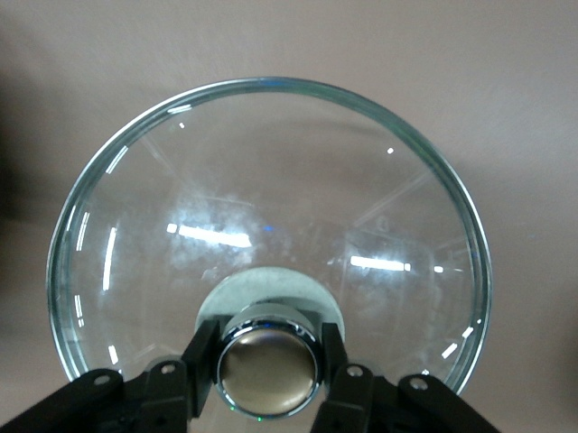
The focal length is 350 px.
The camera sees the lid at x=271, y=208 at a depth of 28 centimeters.
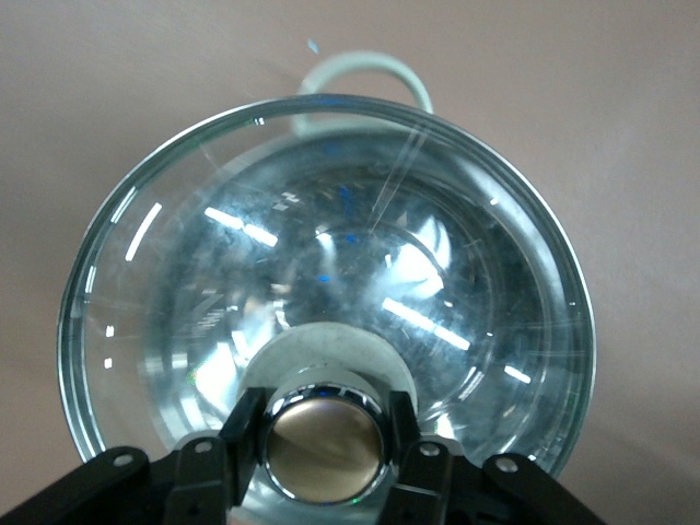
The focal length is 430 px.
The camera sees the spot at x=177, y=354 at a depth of 22 centimeters.
